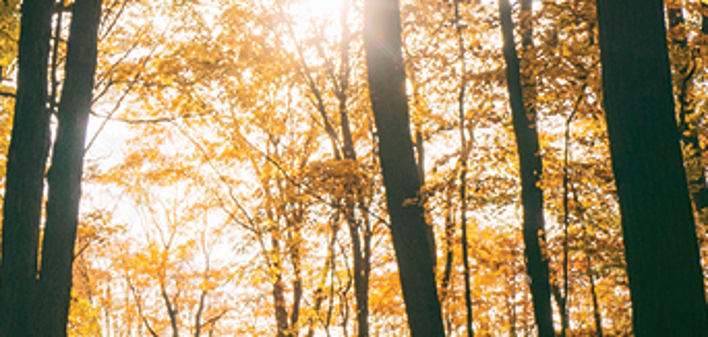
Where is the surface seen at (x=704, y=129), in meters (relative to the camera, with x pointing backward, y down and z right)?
(-12.78, -0.64, 5.42)

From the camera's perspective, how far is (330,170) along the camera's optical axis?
12.6m

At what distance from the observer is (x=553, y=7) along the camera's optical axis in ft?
25.1

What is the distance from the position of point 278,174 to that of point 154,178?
3078 millimetres

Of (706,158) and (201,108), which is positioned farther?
(201,108)

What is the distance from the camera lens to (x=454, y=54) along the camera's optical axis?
49.6 ft

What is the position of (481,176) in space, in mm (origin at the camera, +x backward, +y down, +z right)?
(-10542, 104, 1671)

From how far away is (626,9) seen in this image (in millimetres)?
5473

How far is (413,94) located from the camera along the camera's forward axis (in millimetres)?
16181

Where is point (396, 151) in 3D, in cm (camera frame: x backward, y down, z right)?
(-1084, -24, 55)

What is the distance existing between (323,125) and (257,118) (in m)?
1.56

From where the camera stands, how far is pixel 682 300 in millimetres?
5210

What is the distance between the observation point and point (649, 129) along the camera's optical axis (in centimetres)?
536

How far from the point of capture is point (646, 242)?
531cm

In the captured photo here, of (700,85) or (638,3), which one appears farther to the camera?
(700,85)

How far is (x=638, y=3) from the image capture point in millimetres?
5453

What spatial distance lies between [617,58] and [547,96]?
7.43 feet

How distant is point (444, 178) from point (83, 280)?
16.7 meters

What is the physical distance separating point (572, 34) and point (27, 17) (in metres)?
5.79

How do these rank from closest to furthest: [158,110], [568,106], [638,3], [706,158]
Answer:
[638,3] < [568,106] < [706,158] < [158,110]

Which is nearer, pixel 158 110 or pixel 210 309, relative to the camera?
pixel 158 110

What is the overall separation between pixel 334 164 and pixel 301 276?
5020 millimetres

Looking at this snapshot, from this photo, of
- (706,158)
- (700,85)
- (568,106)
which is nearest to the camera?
(568,106)
